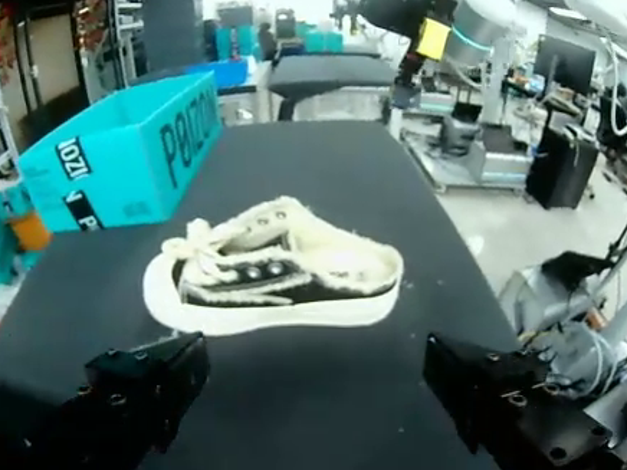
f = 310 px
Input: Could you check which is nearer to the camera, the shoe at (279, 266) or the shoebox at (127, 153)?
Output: the shoe
